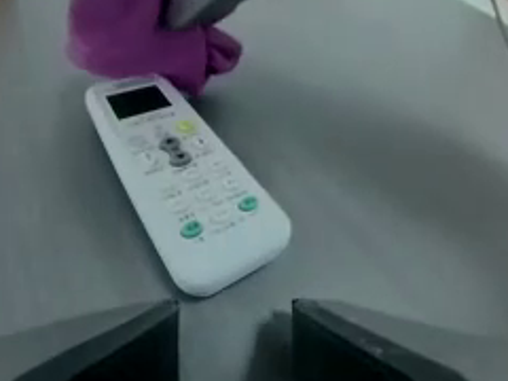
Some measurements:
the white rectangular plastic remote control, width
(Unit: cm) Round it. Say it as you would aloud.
five centimetres
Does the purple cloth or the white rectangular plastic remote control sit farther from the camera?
the purple cloth
